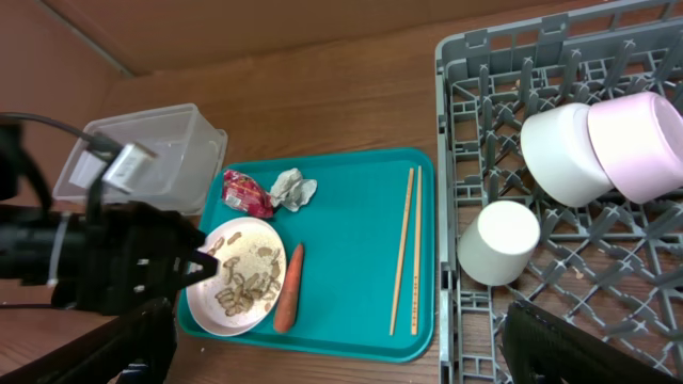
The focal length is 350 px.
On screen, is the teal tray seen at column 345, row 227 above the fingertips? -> Yes.
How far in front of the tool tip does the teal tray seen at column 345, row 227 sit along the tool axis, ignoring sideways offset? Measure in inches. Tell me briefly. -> Roughly 15.4 inches.
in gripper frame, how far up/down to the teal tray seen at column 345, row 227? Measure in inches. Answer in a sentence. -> It's 8.0 inches down in the gripper's frame.
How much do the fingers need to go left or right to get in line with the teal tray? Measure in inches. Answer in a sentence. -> It's 0.3 inches to the right.
